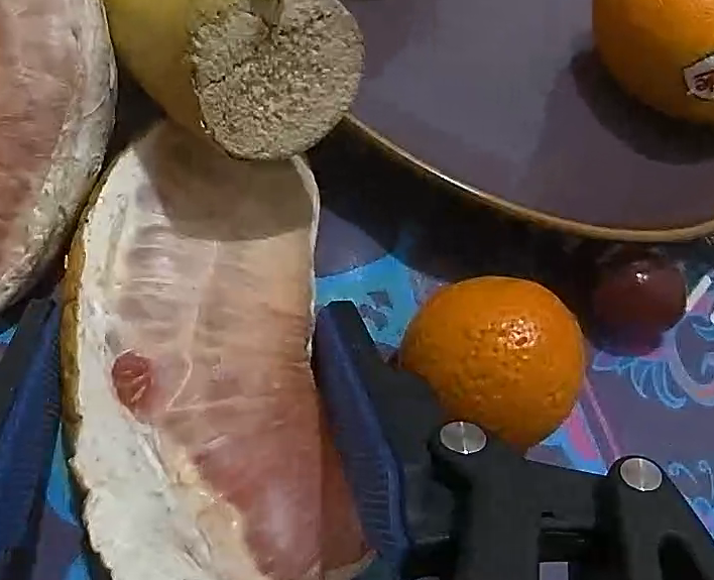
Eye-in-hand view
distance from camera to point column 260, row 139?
106 mm.
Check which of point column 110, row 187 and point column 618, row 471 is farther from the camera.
Point column 110, row 187.
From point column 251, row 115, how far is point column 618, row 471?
83 mm.
